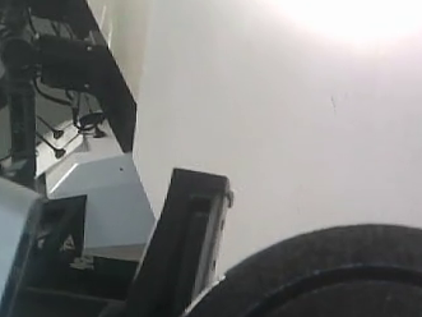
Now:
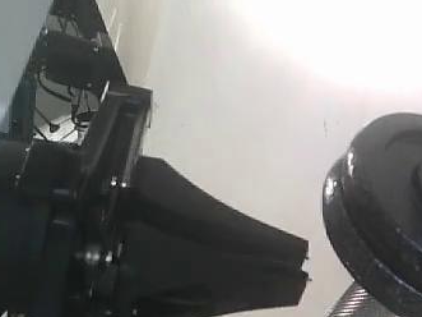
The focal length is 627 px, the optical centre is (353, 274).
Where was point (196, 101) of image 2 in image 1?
[194, 90]
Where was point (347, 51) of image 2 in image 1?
[351, 14]
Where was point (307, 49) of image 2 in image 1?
[307, 17]
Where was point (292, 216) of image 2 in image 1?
[306, 205]
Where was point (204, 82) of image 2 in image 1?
[200, 68]
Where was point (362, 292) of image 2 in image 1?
moved
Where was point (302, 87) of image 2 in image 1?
[305, 61]
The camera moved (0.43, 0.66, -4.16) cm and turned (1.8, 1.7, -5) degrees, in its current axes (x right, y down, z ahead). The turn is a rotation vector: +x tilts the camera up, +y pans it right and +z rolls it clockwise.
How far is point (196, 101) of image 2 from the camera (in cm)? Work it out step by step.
Same point in image 1: (194, 90)
Lens distortion: small
Without the rotation = (194, 90) rotated by (-1.8, -1.7, 5) degrees = (191, 96)
Parallax in x = 191 - 196 = -5 px, too small to triangulate
Estimated depth ≈ 70.3 cm
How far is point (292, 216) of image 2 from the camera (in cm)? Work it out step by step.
Same point in image 1: (306, 205)
Lens distortion: small
Without the rotation = (306, 205) rotated by (-1.8, -1.7, 5) degrees = (293, 220)
Parallax in y = 220 - 216 = 4 px, too small to triangulate
Estimated depth ≈ 46.5 cm
